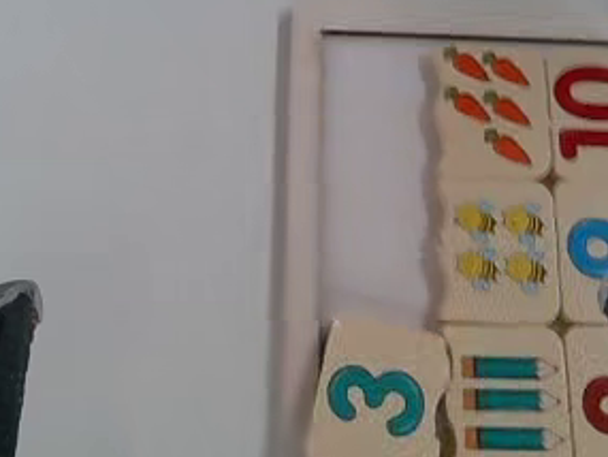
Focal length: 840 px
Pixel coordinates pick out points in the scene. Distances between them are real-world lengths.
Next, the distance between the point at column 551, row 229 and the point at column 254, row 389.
80 millimeters
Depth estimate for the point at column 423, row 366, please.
192 millimeters
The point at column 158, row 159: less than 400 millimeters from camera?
Yep
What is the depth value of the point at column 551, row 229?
205 millimeters
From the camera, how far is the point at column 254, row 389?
191 millimeters
